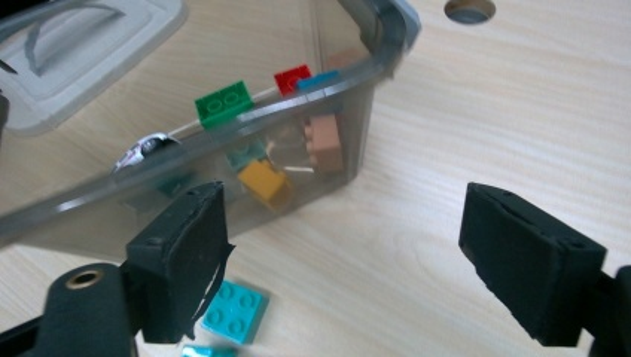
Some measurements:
Work out how far the spot at pixel column 619, row 244 is from the spot at pixel column 61, row 63.
Options: 55.6 cm | 120.9 cm | 263.0 cm
55.6 cm
Tell me whether the spot at pixel column 340, row 66 is closer to the camera than the spot at pixel column 21, row 82.
Options: No | Yes
Yes
Guess how far the spot at pixel column 366, row 98 is from the lens.
Options: 16.7 cm | 28.9 cm
16.7 cm
Is the spot at pixel column 561, row 148 nearer than 61 cm to the camera or not?
Options: No | Yes
Yes
